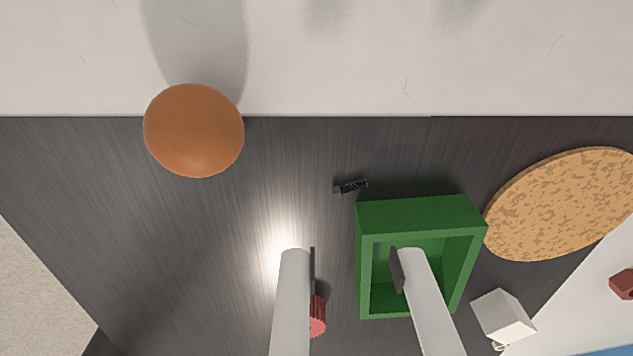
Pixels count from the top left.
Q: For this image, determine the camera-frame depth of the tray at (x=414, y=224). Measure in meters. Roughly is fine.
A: 0.17 meters.
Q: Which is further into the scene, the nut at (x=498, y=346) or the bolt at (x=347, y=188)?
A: The nut.
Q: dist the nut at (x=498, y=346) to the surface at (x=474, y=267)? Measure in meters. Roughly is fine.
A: 0.14 meters.
